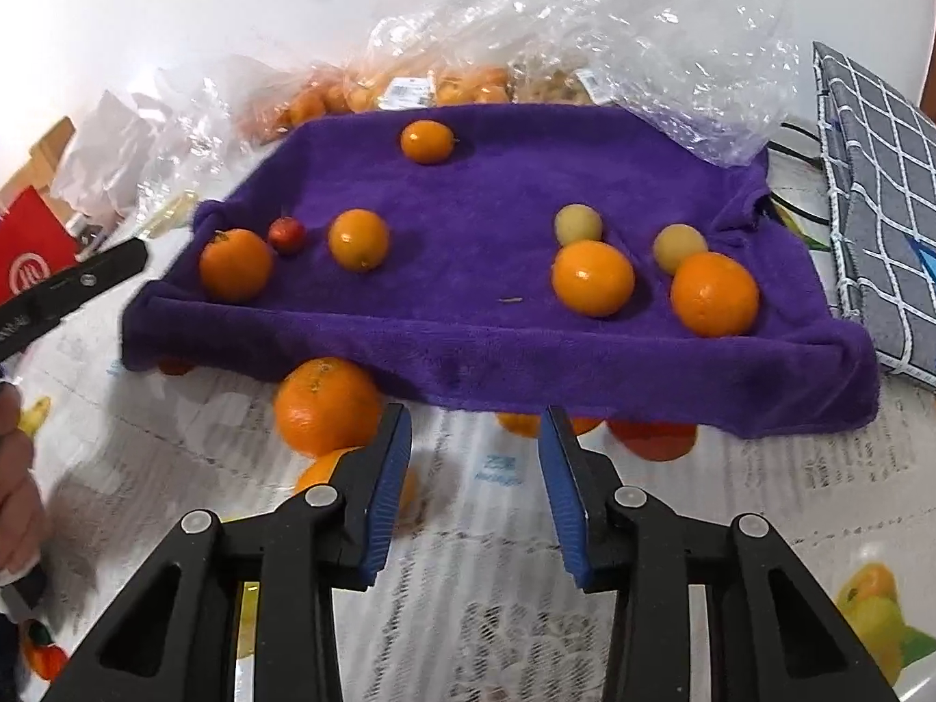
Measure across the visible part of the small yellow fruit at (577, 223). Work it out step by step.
Actual size ≈ 2.3 cm
Opposite edges: (555, 227), (601, 219)
Apparent size = sqrt((601 - 555)^2 + (227 - 219)^2) = 47 px
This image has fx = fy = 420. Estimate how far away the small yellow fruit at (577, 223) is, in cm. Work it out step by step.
Depth = focal length * actual size / apparent size = 420 * 2.3 / 47 = 20.6 cm
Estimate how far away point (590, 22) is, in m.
0.278
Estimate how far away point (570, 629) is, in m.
0.102
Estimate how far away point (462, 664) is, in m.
0.098
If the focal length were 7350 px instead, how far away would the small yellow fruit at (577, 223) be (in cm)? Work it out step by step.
Depth = focal length * actual size / apparent size = 7350 * 2.3 / 47 = 359.7 cm
